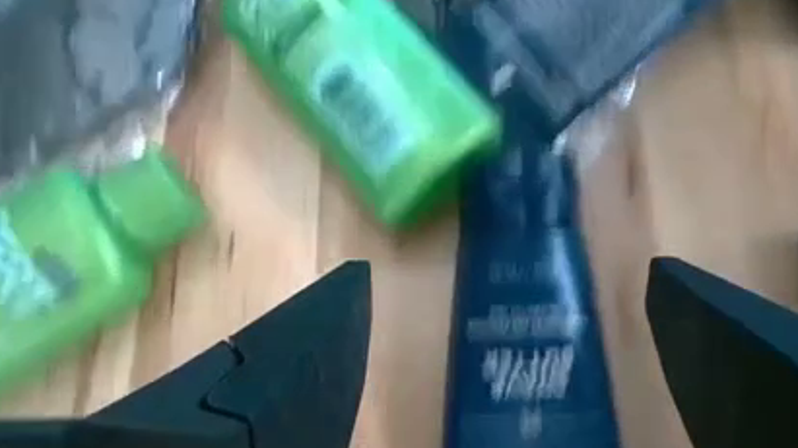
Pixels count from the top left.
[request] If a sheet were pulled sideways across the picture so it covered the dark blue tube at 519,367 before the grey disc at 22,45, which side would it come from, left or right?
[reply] Right.
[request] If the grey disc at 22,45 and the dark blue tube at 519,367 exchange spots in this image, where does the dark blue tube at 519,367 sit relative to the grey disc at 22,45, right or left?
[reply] Left.
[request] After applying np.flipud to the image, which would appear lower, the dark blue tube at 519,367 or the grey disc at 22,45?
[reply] The grey disc.
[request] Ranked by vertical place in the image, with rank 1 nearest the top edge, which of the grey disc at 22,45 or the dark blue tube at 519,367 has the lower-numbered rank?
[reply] The grey disc.
